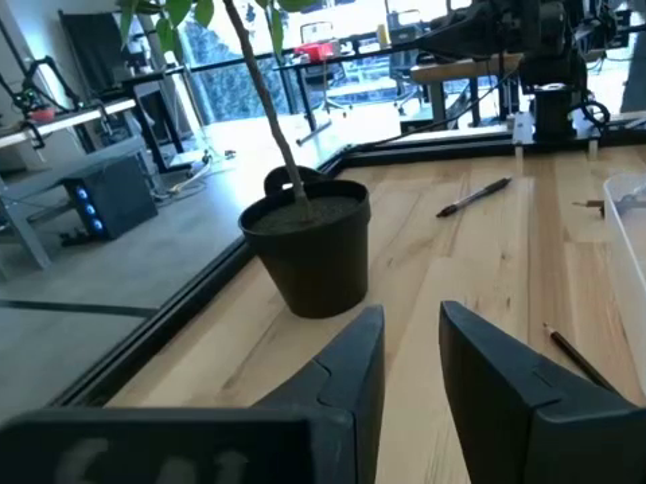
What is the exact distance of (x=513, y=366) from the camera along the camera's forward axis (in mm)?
68

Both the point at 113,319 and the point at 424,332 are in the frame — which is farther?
the point at 113,319

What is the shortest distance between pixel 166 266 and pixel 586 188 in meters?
2.51

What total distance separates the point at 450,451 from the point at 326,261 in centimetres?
17.7

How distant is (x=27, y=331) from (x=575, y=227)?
8.624ft

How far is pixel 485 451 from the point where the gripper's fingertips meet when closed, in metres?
0.04

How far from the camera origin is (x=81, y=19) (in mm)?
4136

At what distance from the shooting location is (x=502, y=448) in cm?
6.5

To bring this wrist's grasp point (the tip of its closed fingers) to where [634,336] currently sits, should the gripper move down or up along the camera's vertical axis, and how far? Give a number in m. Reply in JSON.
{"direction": "down", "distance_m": 0.045}

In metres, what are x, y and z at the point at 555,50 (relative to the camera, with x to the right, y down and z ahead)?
(0.322, -0.266, 0.572)

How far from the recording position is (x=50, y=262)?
317.1cm

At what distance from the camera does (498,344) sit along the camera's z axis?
7.8 cm

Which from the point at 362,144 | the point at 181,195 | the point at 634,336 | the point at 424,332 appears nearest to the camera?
the point at 634,336

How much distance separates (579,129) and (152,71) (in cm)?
444.3

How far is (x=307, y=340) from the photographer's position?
386 mm

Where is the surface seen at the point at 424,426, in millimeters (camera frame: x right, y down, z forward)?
(66, 120, 274)

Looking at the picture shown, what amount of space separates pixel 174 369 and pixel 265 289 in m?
0.12

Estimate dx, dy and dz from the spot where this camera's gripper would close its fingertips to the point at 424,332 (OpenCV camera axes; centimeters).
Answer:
(6.3, 5.6, 24.8)

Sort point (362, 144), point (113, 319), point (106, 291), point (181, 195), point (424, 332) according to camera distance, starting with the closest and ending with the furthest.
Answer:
point (424, 332) < point (362, 144) < point (113, 319) < point (106, 291) < point (181, 195)

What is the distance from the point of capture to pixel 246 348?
394 millimetres

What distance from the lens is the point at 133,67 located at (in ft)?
13.96

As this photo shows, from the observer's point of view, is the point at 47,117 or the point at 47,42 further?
the point at 47,42

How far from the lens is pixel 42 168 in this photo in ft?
12.11

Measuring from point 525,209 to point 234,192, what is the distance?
335.2 cm

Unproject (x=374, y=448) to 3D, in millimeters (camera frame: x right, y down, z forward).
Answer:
(10, 39, 81)

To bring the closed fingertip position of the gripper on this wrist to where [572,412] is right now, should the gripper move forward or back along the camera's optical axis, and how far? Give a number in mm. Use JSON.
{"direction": "back", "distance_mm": 55}

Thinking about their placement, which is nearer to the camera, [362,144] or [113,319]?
[362,144]
